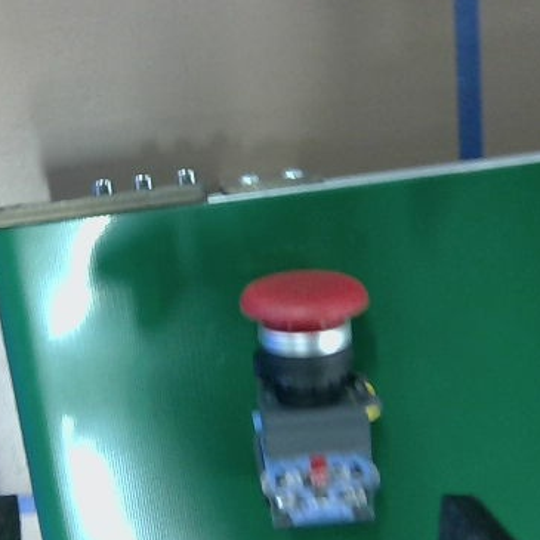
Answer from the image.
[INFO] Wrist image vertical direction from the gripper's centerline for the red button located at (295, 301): up
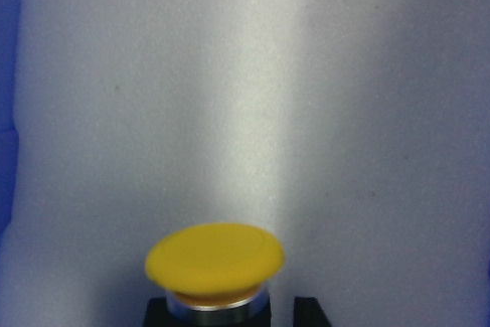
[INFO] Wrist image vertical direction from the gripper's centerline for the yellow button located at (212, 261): up
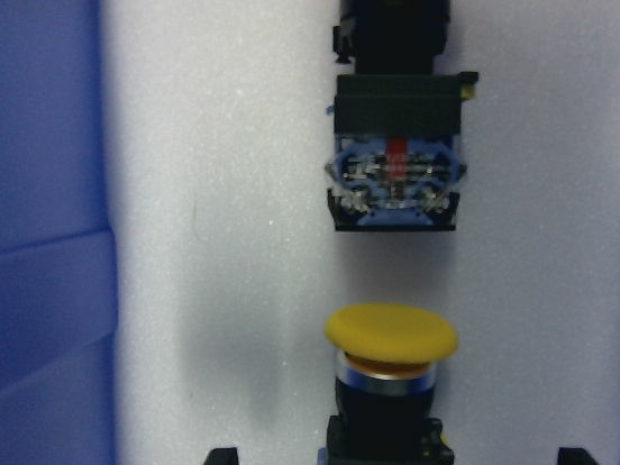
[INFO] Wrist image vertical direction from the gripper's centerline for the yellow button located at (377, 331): up
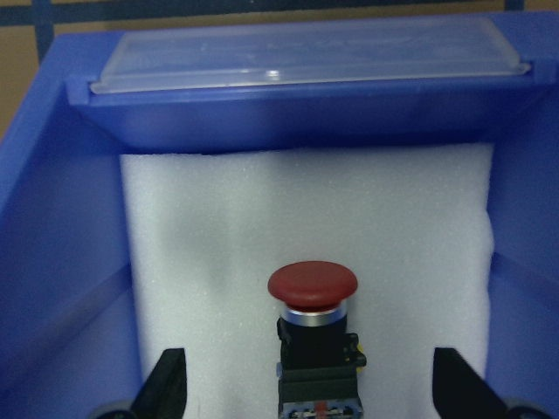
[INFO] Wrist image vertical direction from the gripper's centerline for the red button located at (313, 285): up
